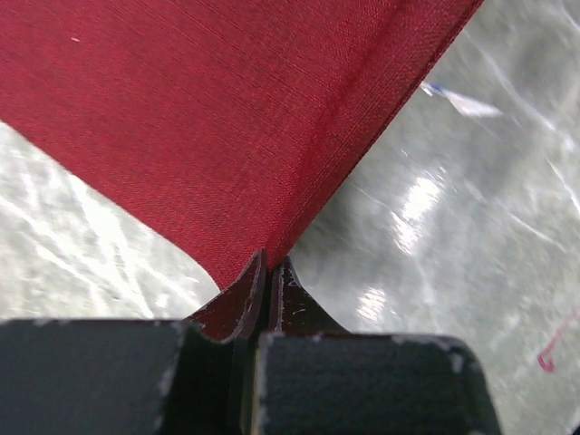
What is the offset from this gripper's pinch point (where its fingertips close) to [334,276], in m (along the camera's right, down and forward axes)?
(0.028, 0.010, 0.023)

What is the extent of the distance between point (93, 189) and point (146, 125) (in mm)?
48

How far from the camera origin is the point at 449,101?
143 millimetres

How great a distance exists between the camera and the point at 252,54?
14.7cm

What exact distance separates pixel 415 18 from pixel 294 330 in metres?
0.125

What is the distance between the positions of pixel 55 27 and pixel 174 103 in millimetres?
64

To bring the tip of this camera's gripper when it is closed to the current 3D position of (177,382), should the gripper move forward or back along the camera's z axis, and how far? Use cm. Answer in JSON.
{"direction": "back", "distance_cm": 11.4}

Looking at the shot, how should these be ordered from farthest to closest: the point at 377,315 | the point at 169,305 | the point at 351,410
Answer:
the point at 169,305, the point at 377,315, the point at 351,410

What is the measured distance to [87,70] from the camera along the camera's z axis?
16.2 cm

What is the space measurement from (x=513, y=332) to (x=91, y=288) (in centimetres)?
22.0

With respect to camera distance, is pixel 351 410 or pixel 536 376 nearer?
pixel 351 410

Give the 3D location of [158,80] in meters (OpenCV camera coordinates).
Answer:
(-0.058, -0.062, 0.157)

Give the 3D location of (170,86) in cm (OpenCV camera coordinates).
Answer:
(-5.3, -5.9, 15.7)

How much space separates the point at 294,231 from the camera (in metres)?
0.150

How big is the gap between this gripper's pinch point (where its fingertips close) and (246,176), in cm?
4.2

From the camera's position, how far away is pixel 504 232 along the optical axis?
153mm

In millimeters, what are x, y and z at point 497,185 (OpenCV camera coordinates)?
(88, -14, 148)

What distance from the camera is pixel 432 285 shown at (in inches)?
6.48

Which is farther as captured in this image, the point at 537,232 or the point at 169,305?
the point at 169,305

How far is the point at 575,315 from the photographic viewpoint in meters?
0.157

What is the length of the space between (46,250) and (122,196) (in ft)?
0.208

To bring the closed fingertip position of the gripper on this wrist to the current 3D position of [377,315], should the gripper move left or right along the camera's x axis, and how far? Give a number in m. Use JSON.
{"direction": "right", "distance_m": 0.049}

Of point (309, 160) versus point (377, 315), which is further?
point (377, 315)

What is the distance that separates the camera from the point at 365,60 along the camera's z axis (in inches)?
5.52

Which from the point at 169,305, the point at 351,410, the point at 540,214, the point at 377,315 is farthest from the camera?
the point at 169,305

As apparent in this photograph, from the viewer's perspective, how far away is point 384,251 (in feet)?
0.539

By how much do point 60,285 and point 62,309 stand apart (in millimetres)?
16
